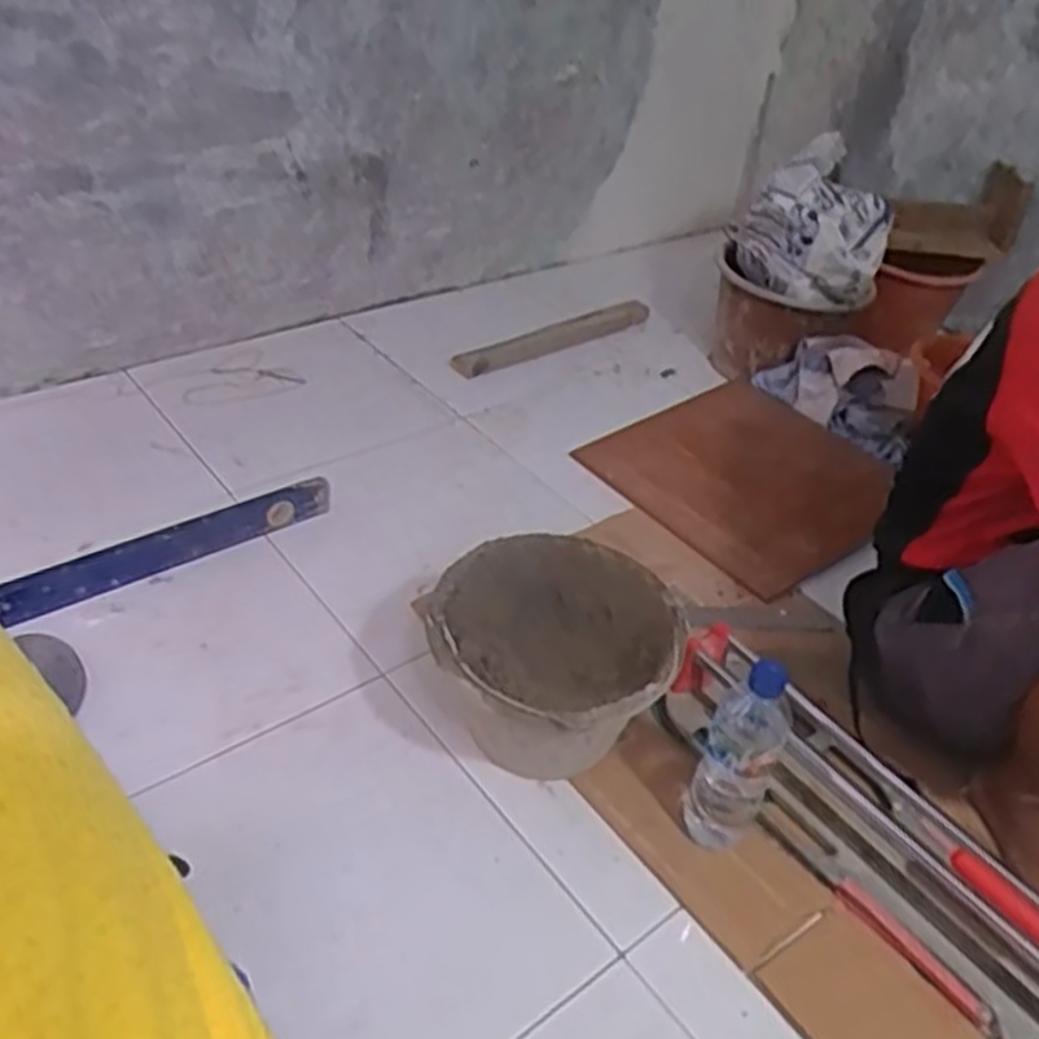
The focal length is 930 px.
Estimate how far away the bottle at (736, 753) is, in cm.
88.0
